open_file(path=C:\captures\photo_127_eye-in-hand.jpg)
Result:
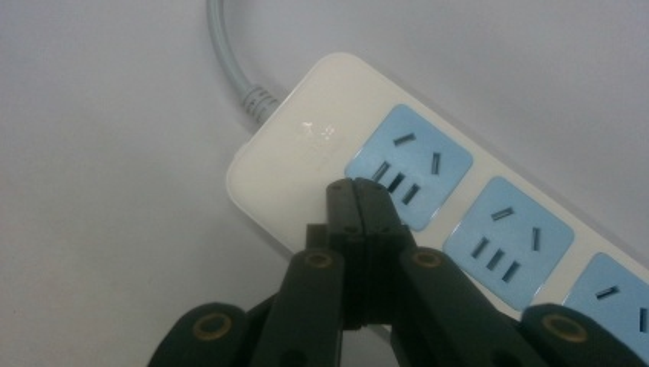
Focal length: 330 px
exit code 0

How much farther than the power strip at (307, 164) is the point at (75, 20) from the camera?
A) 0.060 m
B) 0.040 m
B
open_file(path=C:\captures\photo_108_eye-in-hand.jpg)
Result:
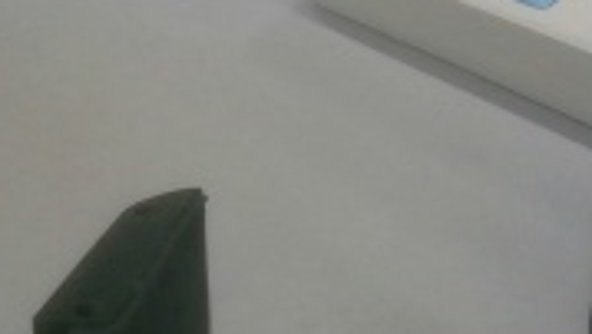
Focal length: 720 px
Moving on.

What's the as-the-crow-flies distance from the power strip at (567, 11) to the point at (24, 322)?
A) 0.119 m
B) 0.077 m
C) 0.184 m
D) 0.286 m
C
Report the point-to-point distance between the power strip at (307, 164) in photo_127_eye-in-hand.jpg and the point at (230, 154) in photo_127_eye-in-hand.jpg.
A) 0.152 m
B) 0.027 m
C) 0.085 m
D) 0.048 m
D
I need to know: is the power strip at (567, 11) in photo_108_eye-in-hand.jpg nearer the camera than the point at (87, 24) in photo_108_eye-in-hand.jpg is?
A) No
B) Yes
B
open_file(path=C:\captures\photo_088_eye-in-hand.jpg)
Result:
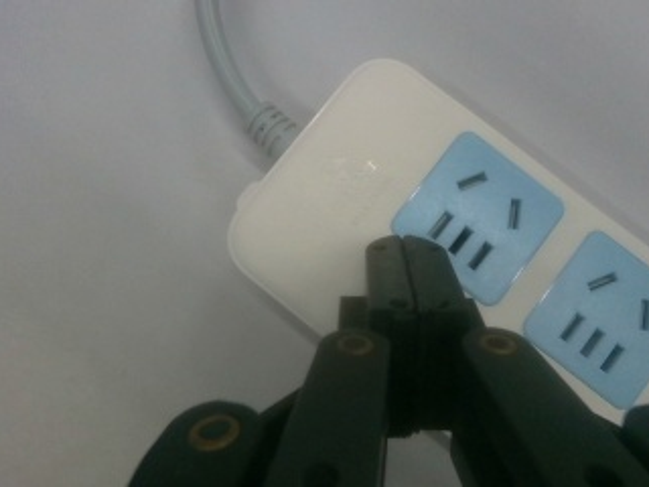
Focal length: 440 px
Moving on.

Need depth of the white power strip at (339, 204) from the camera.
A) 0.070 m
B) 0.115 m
B
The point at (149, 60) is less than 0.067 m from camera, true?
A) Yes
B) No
B
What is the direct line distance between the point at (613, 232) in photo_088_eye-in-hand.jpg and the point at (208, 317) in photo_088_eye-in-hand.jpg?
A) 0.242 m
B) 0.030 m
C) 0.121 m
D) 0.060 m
C
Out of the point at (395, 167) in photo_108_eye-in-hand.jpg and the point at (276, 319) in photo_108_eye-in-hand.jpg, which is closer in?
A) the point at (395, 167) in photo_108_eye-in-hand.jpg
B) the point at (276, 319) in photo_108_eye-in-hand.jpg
B
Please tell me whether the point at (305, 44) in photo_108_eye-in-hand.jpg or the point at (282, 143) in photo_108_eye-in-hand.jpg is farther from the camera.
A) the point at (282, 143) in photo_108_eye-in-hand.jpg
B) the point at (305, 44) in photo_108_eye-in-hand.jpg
B
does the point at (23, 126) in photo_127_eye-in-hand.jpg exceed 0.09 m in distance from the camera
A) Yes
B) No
A
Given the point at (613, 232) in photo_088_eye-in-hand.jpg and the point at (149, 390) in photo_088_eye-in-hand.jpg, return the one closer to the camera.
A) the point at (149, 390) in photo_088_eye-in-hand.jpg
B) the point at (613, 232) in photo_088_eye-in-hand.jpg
B
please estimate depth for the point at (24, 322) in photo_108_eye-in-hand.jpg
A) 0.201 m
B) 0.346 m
A
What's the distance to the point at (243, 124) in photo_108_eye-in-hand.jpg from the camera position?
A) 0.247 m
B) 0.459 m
A
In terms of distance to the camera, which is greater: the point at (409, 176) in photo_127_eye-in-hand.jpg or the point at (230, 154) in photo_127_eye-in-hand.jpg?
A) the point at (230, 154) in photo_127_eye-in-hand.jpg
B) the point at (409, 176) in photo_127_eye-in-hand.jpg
A
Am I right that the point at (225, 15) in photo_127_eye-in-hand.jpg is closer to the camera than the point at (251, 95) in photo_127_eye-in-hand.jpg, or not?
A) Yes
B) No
B
